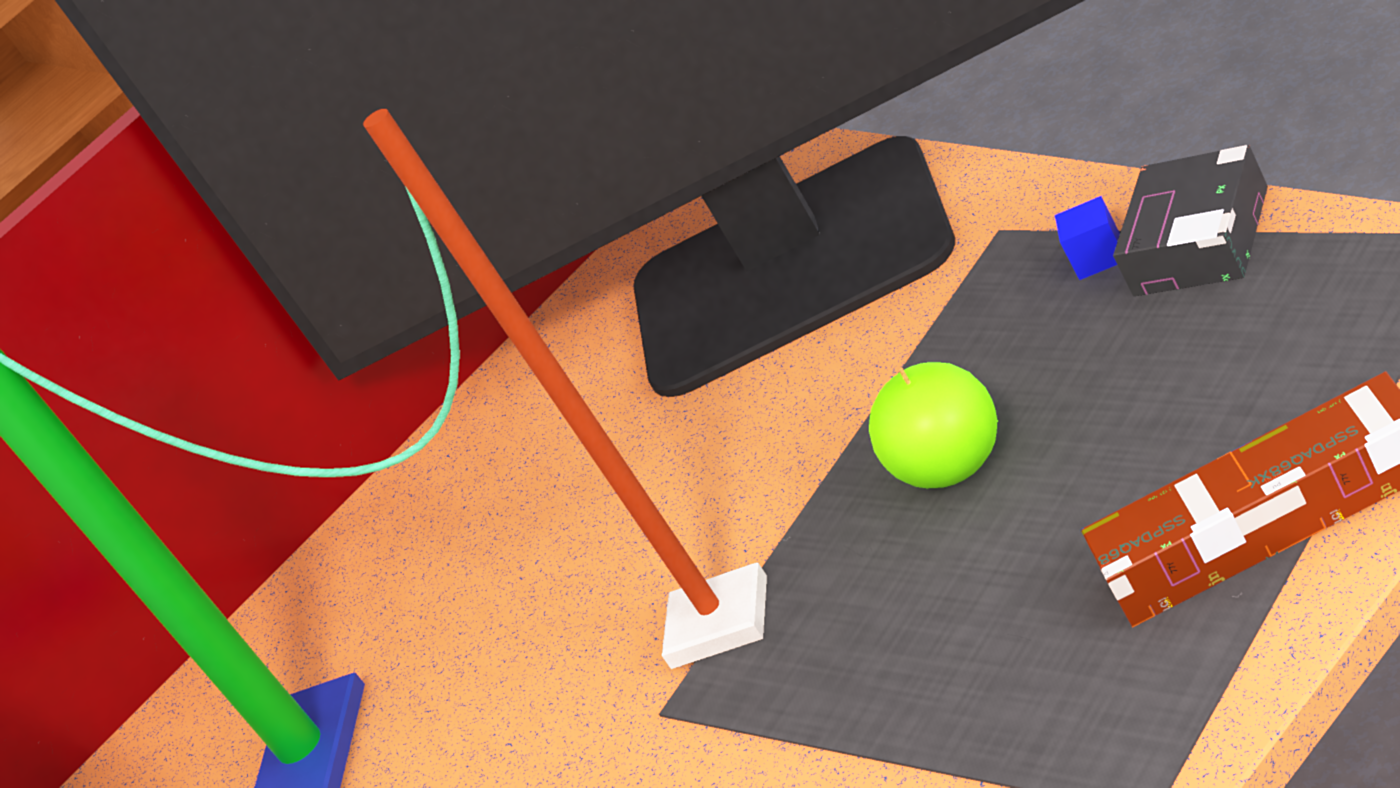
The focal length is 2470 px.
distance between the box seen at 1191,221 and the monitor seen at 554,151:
41 cm.
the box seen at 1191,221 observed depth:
141 cm.
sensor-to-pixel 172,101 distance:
153 cm.
